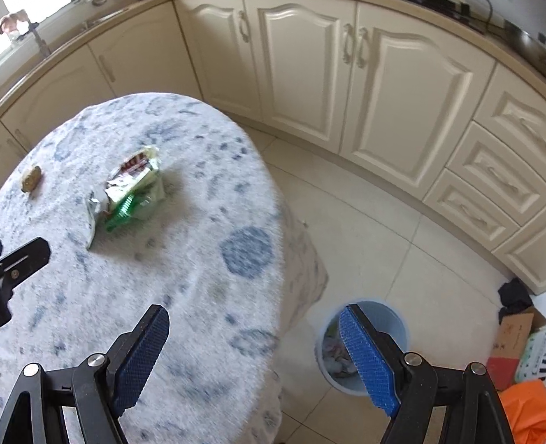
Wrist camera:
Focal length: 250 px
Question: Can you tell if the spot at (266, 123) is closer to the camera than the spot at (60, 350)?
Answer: no

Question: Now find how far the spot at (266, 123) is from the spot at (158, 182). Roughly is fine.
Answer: That's roughly 1045 millimetres.

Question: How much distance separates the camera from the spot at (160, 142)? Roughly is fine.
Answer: Depth: 243 millimetres.

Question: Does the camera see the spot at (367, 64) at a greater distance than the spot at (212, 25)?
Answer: no

